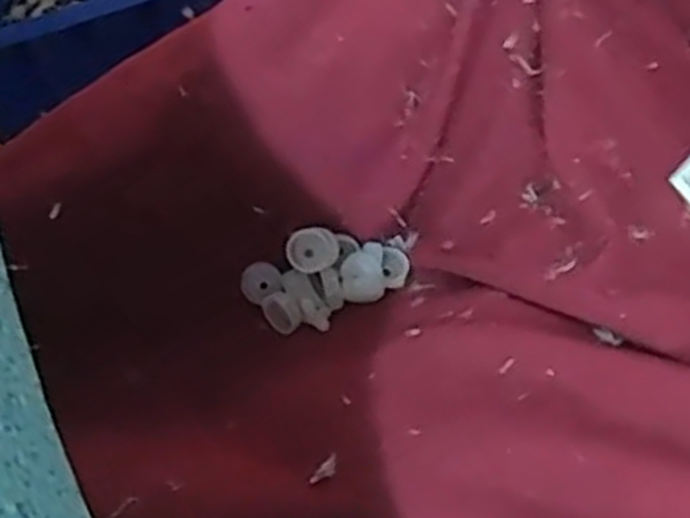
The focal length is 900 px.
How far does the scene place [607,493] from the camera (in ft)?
0.85

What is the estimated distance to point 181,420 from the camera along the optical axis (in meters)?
0.31

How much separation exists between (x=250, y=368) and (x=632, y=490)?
0.14m

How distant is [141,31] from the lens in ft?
2.30

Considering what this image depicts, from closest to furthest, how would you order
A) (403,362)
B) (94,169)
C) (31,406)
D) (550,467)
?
1. (31,406)
2. (550,467)
3. (403,362)
4. (94,169)

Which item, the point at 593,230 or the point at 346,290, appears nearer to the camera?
the point at 593,230

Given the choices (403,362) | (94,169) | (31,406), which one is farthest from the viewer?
(94,169)

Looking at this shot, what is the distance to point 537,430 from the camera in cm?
26.8

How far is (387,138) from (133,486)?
153 millimetres

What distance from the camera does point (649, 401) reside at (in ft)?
0.88

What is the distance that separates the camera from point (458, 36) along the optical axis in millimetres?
320

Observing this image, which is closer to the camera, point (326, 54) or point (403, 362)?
point (403, 362)

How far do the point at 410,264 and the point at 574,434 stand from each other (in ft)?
0.35

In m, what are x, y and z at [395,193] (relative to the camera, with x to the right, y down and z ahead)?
(0.019, -0.025, 0.345)

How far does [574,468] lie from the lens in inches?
10.33

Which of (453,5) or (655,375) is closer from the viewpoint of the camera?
(655,375)

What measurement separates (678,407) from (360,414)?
0.307 ft

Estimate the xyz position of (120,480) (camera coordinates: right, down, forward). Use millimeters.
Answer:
(-73, 72, 291)

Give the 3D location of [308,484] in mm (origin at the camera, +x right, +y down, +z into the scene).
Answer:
(-11, 68, 273)

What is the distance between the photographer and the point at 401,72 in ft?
1.08

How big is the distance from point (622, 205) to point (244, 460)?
0.14 meters

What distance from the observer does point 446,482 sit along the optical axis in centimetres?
26.1

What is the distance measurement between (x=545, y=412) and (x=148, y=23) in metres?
0.53
